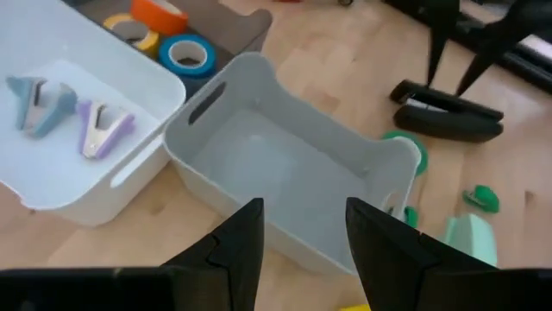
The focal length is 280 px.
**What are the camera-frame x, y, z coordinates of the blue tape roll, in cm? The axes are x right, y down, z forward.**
(-11.0, -13.2, 32.7)

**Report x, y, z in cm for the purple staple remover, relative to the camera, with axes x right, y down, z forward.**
(-16.7, -1.8, 26.1)

